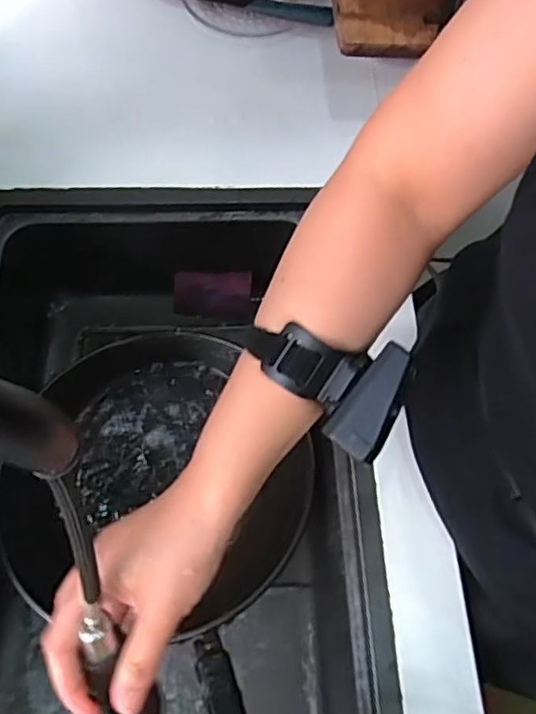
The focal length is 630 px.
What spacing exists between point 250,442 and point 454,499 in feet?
0.587

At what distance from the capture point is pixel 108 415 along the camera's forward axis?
77.7 cm

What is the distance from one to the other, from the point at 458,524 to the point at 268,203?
0.390m

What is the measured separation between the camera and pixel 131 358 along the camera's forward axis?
30.93 inches

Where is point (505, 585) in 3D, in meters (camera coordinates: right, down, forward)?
(0.161, 0.148, 0.471)

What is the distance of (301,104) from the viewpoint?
75.4 centimetres

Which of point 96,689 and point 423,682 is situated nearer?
point 96,689

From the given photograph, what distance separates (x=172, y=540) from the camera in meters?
0.391

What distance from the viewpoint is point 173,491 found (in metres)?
0.403

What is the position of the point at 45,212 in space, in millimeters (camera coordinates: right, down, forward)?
(-254, -168, 688)

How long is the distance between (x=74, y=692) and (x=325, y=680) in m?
0.366

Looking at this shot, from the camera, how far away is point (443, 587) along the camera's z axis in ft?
1.919

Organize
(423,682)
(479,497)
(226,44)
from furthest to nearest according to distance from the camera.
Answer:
(226,44) → (423,682) → (479,497)

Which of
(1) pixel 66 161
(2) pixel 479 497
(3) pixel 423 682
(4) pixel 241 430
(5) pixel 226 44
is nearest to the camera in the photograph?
(4) pixel 241 430

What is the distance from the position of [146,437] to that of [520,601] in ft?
1.459

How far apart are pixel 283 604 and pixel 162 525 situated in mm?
407

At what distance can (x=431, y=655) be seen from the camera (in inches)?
22.54

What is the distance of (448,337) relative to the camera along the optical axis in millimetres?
458

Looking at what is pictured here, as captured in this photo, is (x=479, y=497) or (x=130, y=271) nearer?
(x=479, y=497)

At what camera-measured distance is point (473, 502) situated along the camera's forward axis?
46.1 centimetres

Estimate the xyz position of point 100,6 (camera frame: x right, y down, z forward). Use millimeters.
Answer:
(-241, -500, 806)

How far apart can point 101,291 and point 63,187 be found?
0.616 ft

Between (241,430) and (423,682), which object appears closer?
(241,430)
